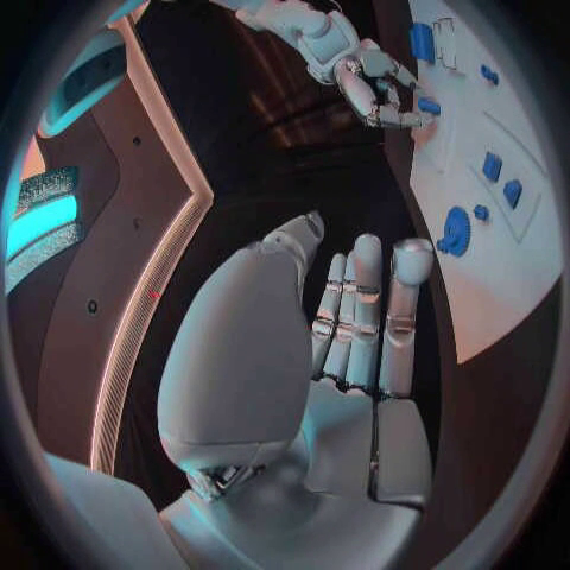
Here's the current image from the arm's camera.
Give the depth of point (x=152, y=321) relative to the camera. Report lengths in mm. 1065 mm.
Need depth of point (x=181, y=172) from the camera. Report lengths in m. Its depth is about 1.219 m.
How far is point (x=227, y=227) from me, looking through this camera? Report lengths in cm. Point (x=227, y=227) sits about 115.1 cm away.
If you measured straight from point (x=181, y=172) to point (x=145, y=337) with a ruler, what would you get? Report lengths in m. ~1.266 m
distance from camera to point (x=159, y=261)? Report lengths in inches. It's about 44.8 in away.
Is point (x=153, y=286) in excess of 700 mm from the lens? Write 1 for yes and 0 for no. 1
